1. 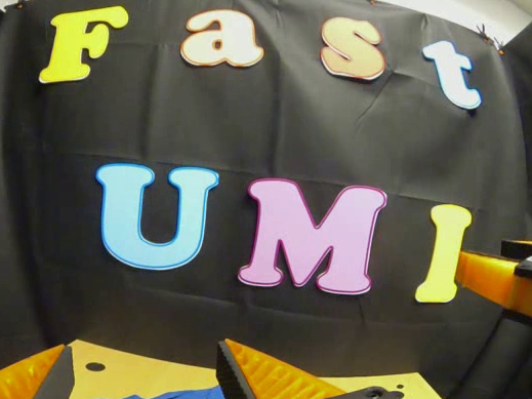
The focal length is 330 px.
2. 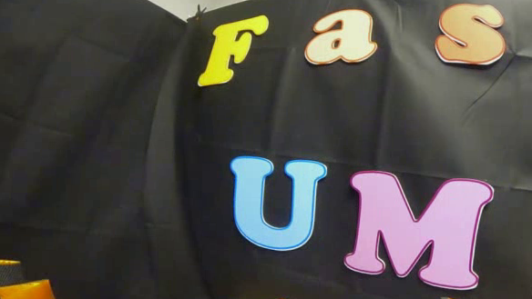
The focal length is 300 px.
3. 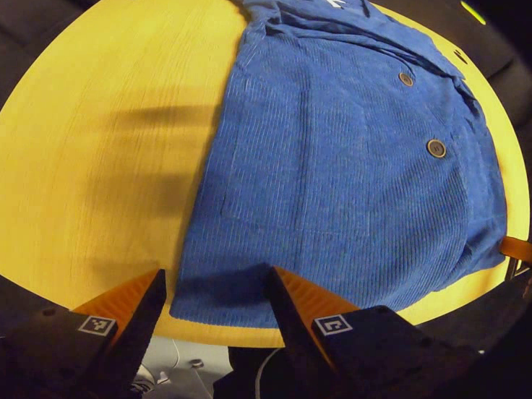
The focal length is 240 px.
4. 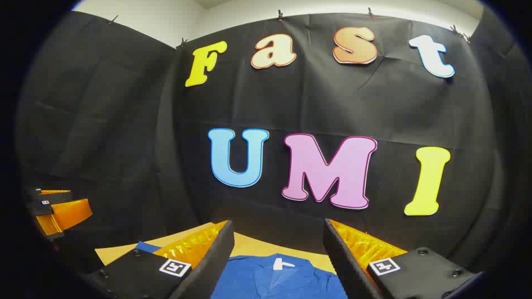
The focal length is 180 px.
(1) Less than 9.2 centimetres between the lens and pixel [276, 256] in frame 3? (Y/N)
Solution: N
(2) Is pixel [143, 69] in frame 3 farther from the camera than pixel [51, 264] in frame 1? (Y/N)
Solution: N
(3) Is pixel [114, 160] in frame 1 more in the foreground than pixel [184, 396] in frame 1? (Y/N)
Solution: N
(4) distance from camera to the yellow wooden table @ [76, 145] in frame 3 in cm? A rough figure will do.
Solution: 17 centimetres
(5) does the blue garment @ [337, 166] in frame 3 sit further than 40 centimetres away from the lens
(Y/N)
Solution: N
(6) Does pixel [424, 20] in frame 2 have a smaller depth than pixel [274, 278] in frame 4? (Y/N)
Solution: N
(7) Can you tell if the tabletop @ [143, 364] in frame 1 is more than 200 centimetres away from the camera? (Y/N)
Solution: N
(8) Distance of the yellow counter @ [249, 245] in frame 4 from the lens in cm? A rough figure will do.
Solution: 78 centimetres
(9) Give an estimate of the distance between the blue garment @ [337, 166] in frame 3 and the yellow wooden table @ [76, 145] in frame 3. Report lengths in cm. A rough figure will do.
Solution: 25 centimetres
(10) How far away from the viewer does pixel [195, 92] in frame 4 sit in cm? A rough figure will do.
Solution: 106 centimetres
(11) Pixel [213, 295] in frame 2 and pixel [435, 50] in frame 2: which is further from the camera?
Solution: pixel [213, 295] in frame 2
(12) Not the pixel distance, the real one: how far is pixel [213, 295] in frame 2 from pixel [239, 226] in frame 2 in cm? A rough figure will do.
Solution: 43 centimetres
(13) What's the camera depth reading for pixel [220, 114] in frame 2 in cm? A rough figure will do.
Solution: 116 centimetres
